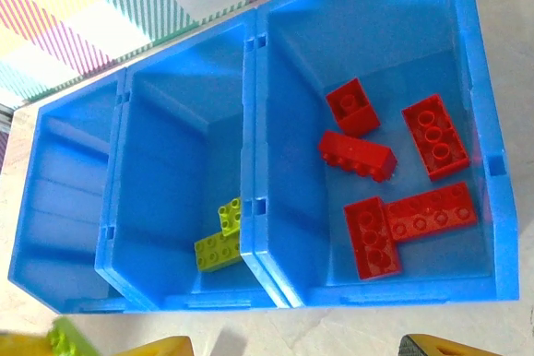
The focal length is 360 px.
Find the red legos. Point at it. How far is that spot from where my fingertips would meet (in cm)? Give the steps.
Where the fingertips would meet: pixel (296, 355), depth ≈ 9.3 cm
Red legos: pixel (406, 222), depth ≈ 29.0 cm
Forward = object depth − fingertip depth = 29.0 − 9.3 = 19.7 cm
Right of the fingertips ≈ 9.1 cm
Down from the fingertips ≈ -3.2 cm
Distance = √(forward² + right² + down²) = √(19.7² + 9.1² + (-3.2)²) = 21.9 cm
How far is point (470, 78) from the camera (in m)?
0.202
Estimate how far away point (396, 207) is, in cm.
29.5
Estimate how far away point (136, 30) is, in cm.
53.9
